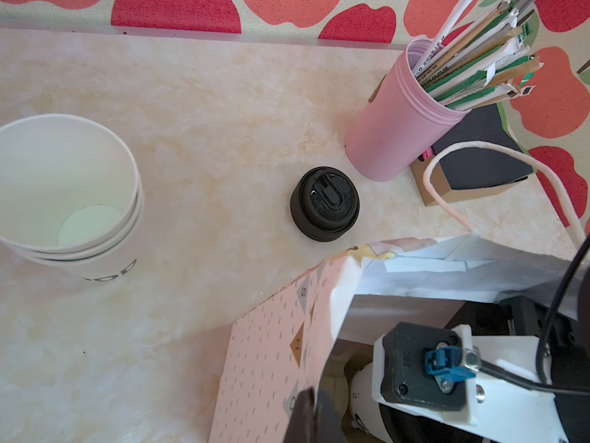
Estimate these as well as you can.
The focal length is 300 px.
deeper object, the loose black lid @ column 325, row 204 vs the cup @ column 364, row 402	the loose black lid
